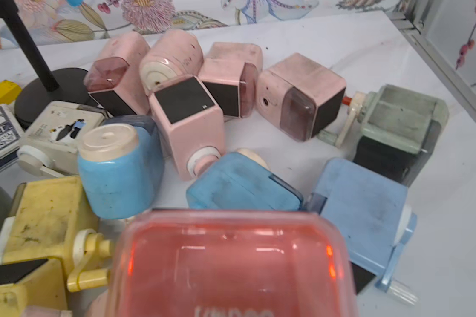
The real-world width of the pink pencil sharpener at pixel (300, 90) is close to 91 mm.
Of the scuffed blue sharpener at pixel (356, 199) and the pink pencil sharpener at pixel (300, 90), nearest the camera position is the scuffed blue sharpener.
